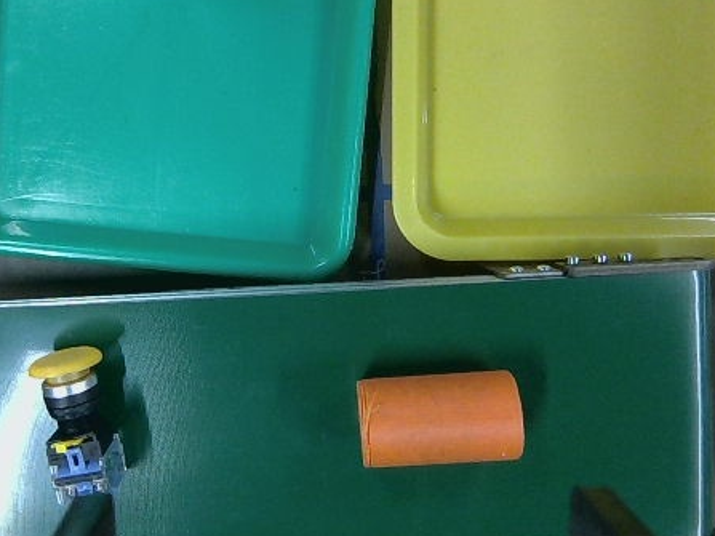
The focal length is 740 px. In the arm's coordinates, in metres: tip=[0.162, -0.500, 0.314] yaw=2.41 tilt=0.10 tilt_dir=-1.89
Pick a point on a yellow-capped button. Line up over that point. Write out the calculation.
Yellow-capped button: at (71, 362)
Going straight down, the gripper lands at: (324, 335)
Offset right in the picture ≈ -0.135 m
Offset up in the picture ≈ -0.010 m
Picture right, in the arm's axes = (cos(yaw), sin(yaw)) = (cos(2.41), sin(2.41)) = (-0.744, 0.668)
Picture up, in the arm's axes = (-sin(yaw), cos(yaw)) = (-0.668, -0.744)
Move = offset right · picture right + offset up · picture up = -0.135 · (-0.744, 0.668) + (-0.010) · (-0.668, -0.744) = (0.107, -0.083) m
Goal = tip + move = (0.162, -0.500) + (0.107, -0.083) = (0.269, -0.583) m
Length of the move = √(0.107² + (-0.083)²) = 0.135 m
Lined up before moving (within 0.02 m)? 0.135 ≥ 0.02, so no
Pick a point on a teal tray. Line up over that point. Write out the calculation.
Teal tray: at (162, 18)
Going straight down, the gripper lands at: (324, 335)
Offset right in the picture ≈ -0.095 m
Offset up in the picture ≈ 0.191 m
Picture right, in the arm's axes = (cos(yaw), sin(yaw)) = (cos(2.41), sin(2.41)) = (-0.744, 0.668)
Picture up, in the arm's axes = (-sin(yaw), cos(yaw)) = (-0.668, -0.744)
Move = offset right · picture right + offset up · picture up = -0.095 · (-0.744, 0.668) + 0.191 · (-0.668, -0.744) = (-0.057, -0.206) m
Goal = tip + move = (0.162, -0.500) + (-0.057, -0.206) = (0.105, -0.706) m
Length of the move = √((-0.057)² + (-0.206)²) = 0.214 m
Lined up before moving (within 0.02 m)? 0.214 ≥ 0.02, so no
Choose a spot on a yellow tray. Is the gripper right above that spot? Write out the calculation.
Yellow tray: at (592, 23)
Going straight down, the gripper lands at: (324, 335)
Offset right in the picture ≈ 0.168 m
Offset up in the picture ≈ 0.179 m
Picture right, in the arm's axes = (cos(yaw), sin(yaw)) = (cos(2.41), sin(2.41)) = (-0.744, 0.668)
Picture up, in the arm's axes = (-sin(yaw), cos(yaw)) = (-0.668, -0.744)
Move = offset right · picture right + offset up · picture up = 0.168 · (-0.744, 0.668) + 0.179 · (-0.668, -0.744) = (-0.245, -0.021) m
Goal = tip + move = (0.162, -0.500) + (-0.245, -0.021) = (-0.083, -0.521) m
Length of the move = √((-0.245)² + (-0.021)²) = 0.246 m
Lined up (within 0.02 m)? 0.246 ≥ 0.02, so no
